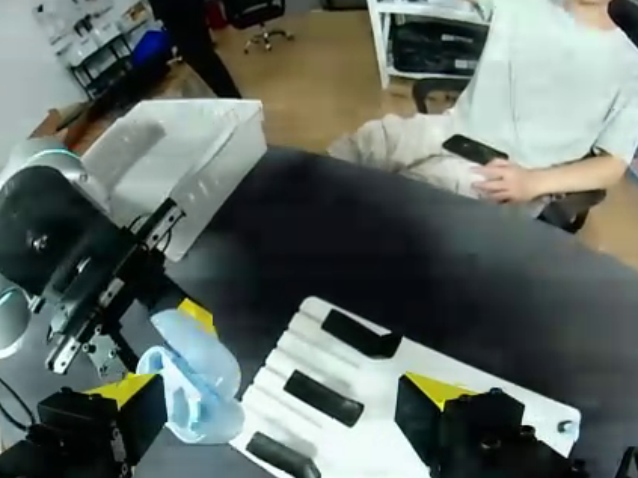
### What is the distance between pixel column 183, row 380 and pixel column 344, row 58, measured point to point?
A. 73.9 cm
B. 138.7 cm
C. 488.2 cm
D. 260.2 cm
D.

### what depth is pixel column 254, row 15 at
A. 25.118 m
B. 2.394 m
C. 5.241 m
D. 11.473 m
B.

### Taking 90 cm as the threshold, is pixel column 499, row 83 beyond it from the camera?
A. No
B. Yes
A.

